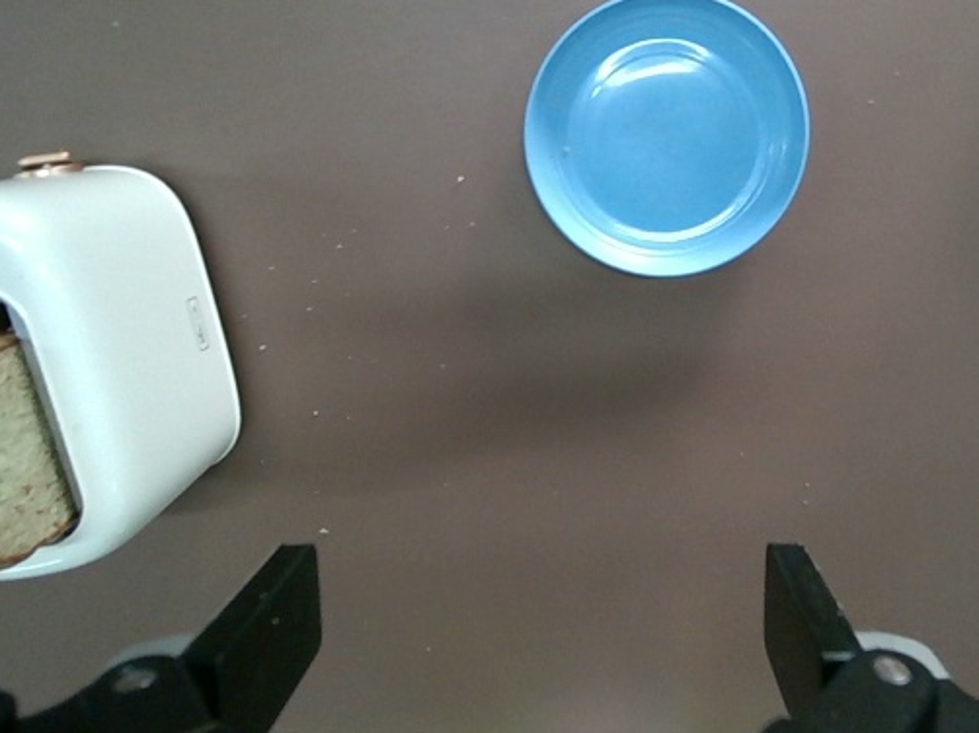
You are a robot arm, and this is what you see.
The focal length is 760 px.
- fingertip line-up move for the blue plate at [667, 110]: 63 mm to the right, 145 mm up
- gripper lateral delta to the bread slice: 288 mm to the left
- fingertips to the toaster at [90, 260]: 276 mm to the left, 47 mm up, 266 mm forward
